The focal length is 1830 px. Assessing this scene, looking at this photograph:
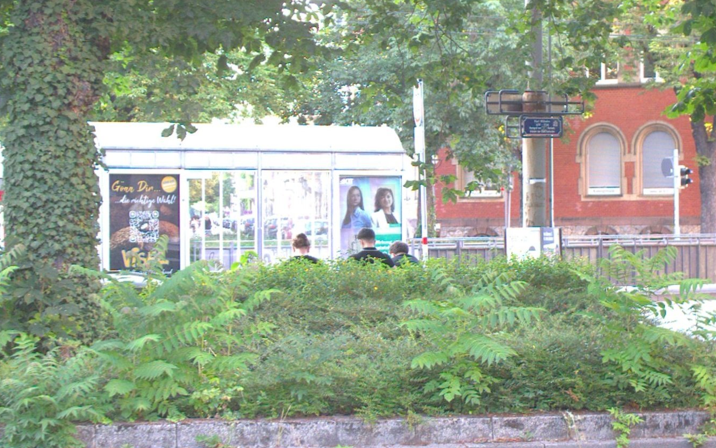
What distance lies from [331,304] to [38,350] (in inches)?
172

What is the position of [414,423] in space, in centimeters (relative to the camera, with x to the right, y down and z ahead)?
(36, 127, 1168)

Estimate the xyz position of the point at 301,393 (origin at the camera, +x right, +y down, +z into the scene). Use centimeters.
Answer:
(-37, 109, 1191)

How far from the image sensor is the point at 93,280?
45.4 feet

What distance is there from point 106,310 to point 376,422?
303 cm

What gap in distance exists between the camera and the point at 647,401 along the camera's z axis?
476 inches

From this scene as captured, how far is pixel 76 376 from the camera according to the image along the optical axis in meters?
11.6

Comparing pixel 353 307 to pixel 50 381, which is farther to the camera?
pixel 353 307

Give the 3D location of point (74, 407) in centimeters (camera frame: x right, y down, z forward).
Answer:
(-176, 113, 1132)

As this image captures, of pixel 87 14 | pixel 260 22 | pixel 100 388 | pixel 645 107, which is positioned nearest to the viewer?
pixel 100 388

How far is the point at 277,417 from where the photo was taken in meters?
11.8

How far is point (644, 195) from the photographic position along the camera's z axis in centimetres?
6642

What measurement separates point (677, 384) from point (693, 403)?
22 cm

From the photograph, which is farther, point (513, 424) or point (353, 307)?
point (353, 307)

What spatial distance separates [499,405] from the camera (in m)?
12.0

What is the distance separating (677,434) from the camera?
11928 millimetres

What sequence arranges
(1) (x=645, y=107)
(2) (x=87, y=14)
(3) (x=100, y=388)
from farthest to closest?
(1) (x=645, y=107) > (2) (x=87, y=14) > (3) (x=100, y=388)

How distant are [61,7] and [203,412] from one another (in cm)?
349

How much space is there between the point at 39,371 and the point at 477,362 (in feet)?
9.43

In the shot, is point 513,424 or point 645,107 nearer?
point 513,424

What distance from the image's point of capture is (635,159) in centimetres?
6671

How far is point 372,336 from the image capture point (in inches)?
525

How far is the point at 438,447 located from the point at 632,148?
56230 millimetres
